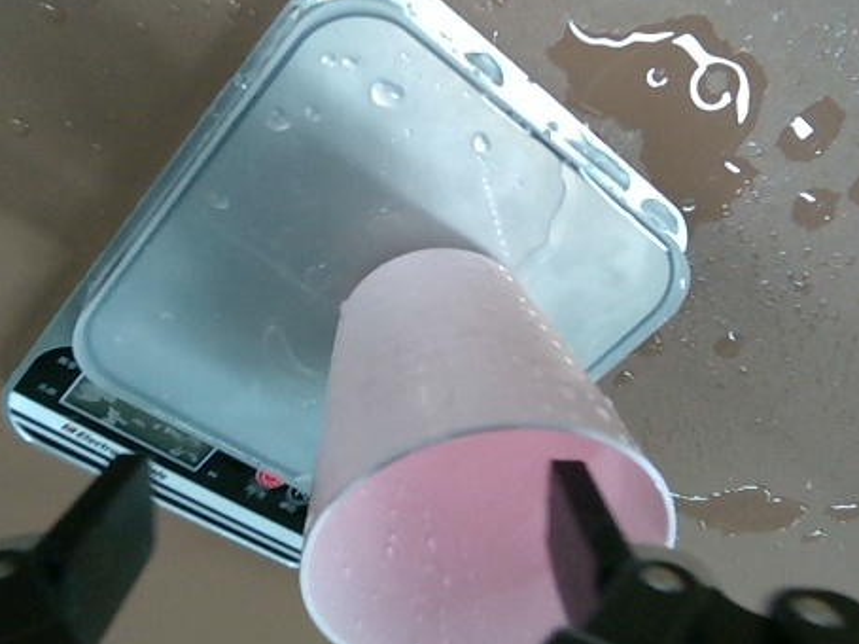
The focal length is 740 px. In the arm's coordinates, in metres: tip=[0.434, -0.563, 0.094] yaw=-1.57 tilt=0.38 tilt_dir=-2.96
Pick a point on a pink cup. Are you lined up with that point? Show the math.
Pink cup: pixel (468, 468)
Spot straight below the gripper: (351, 505)
Gap right in the picture: about 0.029 m
Gap up in the picture: about -0.007 m, ignoring height (the point only appears above the landing spot because of the viewpoint)
Picture right, in the arm's axes = (cos(yaw), sin(yaw)) = (cos(-1.57), sin(-1.57)) = (0.001, -1.000)
Picture up, in the arm's axes = (-sin(yaw), cos(yaw)) = (1.000, 0.001)
Move = gap right * picture right + gap up * picture up = 0.029 * (0.001, -1.000) + (-0.007) * (1.000, 0.001) = (-0.007, -0.029) m
Goal = tip + move = (0.434, -0.563) + (-0.007, -0.029) = (0.427, -0.592) m
Distance to move = sqrt((-0.007)^2 + (-0.029)^2) = 0.030 m
Lined up (within 0.02 m)? 0.030 >= 0.02, so no
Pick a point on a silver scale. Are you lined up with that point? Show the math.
Silver scale: pixel (262, 279)
Spot straight below the gripper: (351, 505)
Gap right in the picture: about -0.024 m
Gap up in the picture: about 0.023 m
Picture right, in the arm's axes = (cos(yaw), sin(yaw)) = (cos(-1.57), sin(-1.57)) = (0.001, -1.000)
Picture up, in the arm's axes = (-sin(yaw), cos(yaw)) = (1.000, 0.001)
Move = gap right * picture right + gap up * picture up = -0.024 * (0.001, -1.000) + 0.023 * (1.000, 0.001) = (0.023, 0.024) m
Goal = tip + move = (0.434, -0.563) + (0.023, 0.024) = (0.457, -0.539) m
Distance to move = sqrt(0.023^2 + 0.024^2) = 0.033 m
Lined up (within 0.02 m)? 0.033 >= 0.02, so no
